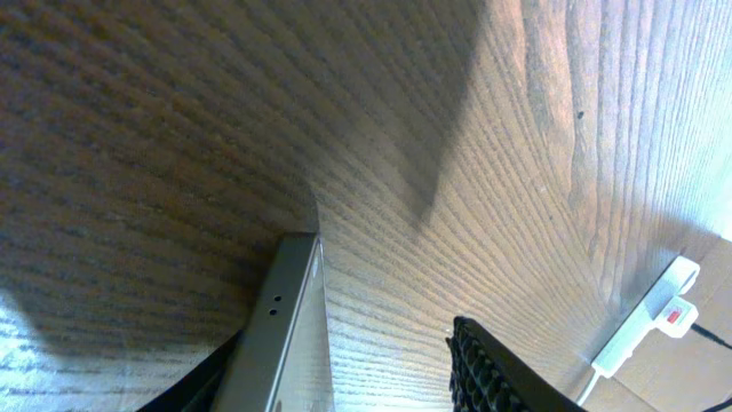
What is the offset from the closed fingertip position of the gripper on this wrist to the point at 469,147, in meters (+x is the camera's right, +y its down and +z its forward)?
(0.031, -0.052, 0.016)

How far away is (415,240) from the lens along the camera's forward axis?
11.9cm

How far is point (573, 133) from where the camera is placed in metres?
0.149

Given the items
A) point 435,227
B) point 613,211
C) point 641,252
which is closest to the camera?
point 435,227

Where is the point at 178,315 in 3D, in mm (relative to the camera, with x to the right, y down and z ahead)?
(-41, 23, 79)

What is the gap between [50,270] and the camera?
0.060 m

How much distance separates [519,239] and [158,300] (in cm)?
14.5

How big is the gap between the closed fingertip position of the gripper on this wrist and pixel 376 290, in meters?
0.025

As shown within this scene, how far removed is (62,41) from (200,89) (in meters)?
0.018

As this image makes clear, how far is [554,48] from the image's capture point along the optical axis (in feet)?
0.369

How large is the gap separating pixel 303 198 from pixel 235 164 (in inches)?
0.72

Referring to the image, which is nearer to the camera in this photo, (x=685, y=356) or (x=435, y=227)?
(x=435, y=227)

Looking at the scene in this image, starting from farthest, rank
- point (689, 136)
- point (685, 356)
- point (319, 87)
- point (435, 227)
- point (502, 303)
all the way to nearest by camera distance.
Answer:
1. point (685, 356)
2. point (689, 136)
3. point (502, 303)
4. point (435, 227)
5. point (319, 87)

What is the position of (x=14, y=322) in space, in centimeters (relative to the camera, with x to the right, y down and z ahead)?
(-5.8, 1.9, 6.1)

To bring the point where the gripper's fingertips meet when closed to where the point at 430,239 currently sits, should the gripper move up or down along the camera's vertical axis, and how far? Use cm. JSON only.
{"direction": "up", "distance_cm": 2.3}

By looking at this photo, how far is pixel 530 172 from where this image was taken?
14.2cm

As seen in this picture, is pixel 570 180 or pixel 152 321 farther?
pixel 570 180

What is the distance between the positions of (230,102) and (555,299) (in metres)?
0.258

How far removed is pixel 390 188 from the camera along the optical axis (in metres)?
0.100

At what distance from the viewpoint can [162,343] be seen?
0.264 feet

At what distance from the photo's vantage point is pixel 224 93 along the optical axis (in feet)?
0.206

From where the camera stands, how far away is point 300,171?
0.262 ft

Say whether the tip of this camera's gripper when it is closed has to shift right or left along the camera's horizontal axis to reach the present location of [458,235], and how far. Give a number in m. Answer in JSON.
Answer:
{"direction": "right", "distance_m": 0.033}

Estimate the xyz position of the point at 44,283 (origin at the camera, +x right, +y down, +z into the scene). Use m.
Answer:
(-0.053, 0.013, 0.061)

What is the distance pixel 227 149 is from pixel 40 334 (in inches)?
1.79

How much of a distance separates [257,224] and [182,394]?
0.034 m

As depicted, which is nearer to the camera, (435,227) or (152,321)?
(152,321)
